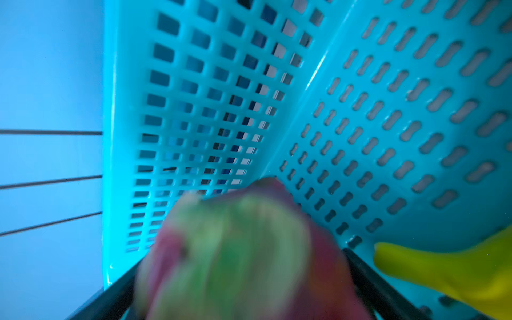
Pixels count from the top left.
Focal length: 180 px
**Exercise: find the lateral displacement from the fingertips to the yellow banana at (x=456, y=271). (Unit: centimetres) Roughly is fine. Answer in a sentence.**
The left/right displacement of the yellow banana at (x=456, y=271) relative to the tool tip is 8 centimetres right.

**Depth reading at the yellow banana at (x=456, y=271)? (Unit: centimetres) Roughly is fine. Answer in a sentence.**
The distance from the camera to the yellow banana at (x=456, y=271) is 7 centimetres.

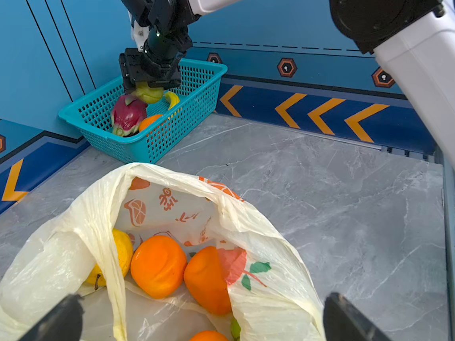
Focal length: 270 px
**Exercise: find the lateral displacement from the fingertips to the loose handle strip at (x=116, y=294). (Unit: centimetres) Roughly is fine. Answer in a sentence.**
The left/right displacement of the loose handle strip at (x=116, y=294) relative to the tool tip is 7 centimetres left.

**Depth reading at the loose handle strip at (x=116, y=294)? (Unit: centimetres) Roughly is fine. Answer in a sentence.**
The distance from the camera to the loose handle strip at (x=116, y=294) is 23 centimetres.

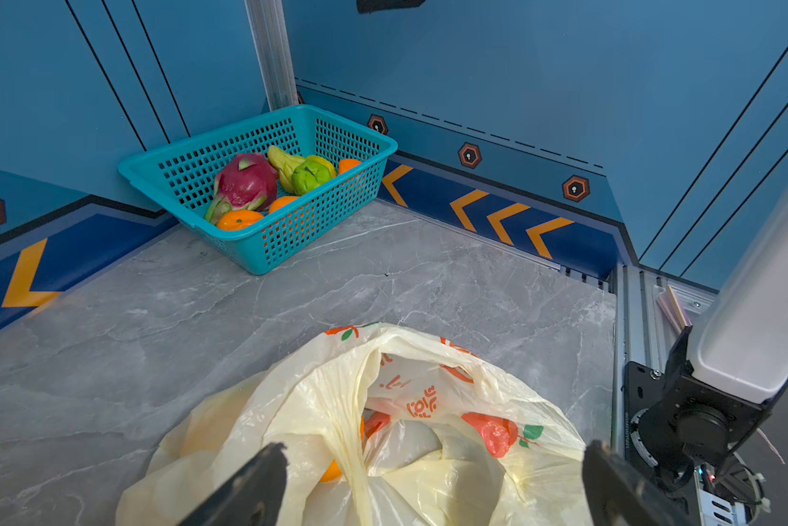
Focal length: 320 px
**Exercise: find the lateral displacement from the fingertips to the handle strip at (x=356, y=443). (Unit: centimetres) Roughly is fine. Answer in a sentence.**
The left/right displacement of the handle strip at (x=356, y=443) relative to the tool tip is 5 centimetres left.

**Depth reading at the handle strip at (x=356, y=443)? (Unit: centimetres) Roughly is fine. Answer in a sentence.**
The distance from the camera to the handle strip at (x=356, y=443) is 21 centimetres.

